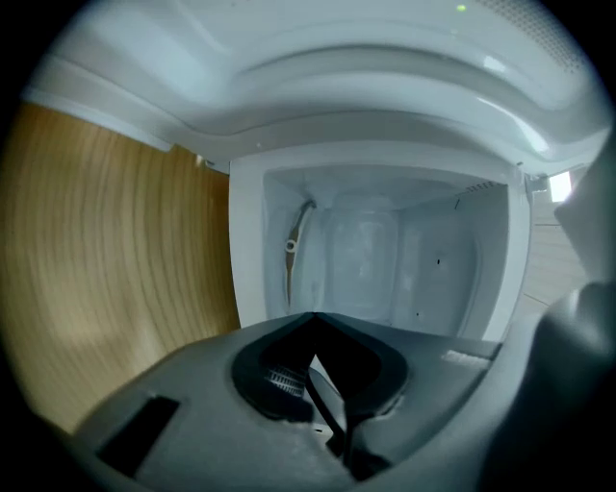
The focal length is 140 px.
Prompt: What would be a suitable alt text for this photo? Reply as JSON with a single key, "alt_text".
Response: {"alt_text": "Wide-angle view from a gripper looking down into an open, pale box-like compartment beside a wood-grain surface"}

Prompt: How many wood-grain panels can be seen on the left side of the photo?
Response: Just one

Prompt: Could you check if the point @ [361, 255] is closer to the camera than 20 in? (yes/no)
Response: yes

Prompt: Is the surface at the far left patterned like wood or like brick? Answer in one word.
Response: Wood

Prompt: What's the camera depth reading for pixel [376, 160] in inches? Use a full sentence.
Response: The depth of pixel [376, 160] is 2.9 in.

